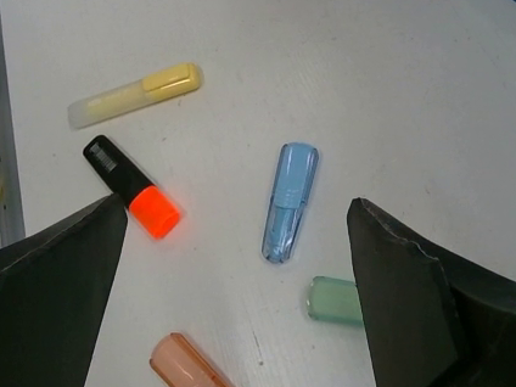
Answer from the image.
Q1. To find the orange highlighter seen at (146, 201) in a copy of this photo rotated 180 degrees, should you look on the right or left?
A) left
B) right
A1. B)

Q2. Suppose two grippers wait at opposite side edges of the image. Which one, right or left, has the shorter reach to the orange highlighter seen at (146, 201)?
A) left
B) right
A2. A)

